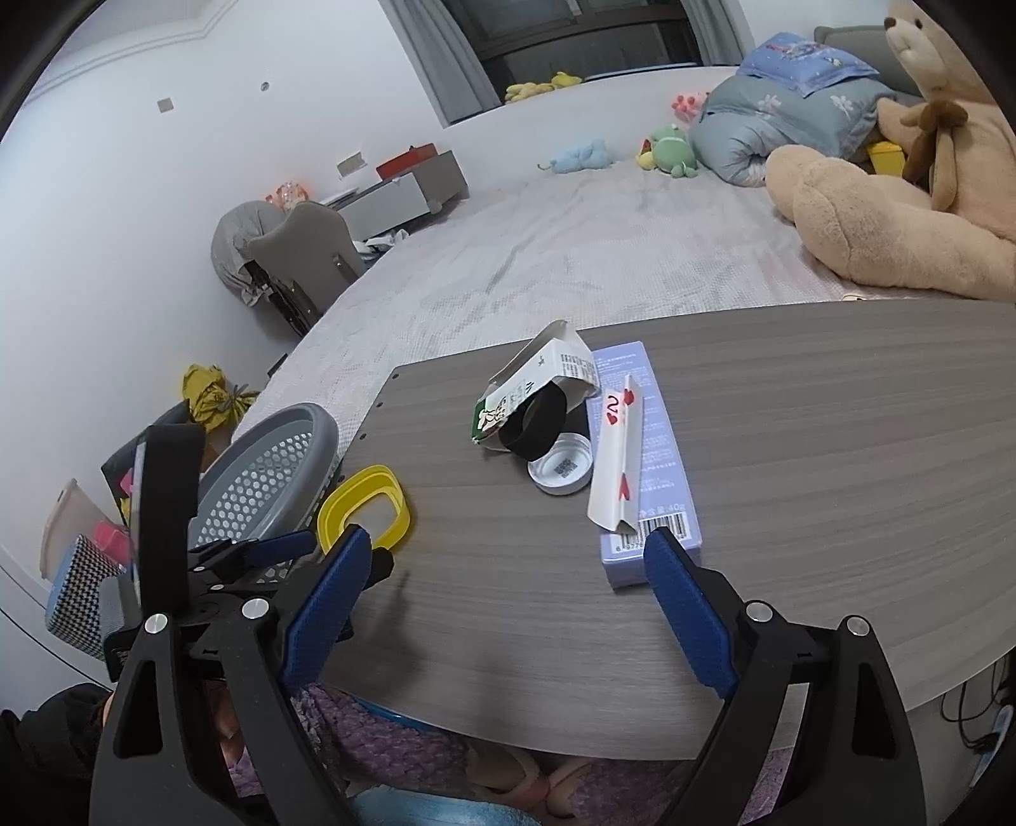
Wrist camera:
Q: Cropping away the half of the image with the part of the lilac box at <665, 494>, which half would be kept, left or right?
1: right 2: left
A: 2
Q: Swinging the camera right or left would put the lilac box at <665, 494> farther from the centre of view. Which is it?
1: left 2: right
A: 1
